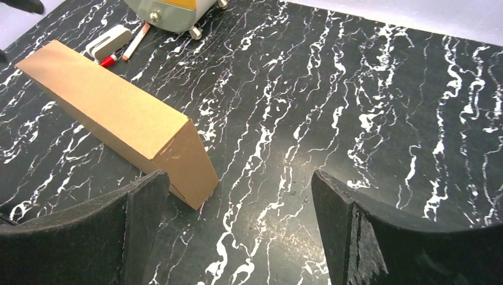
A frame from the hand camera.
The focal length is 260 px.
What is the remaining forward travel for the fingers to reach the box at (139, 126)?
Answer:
11.1 centimeters more.
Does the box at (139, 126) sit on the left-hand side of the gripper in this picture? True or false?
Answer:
True
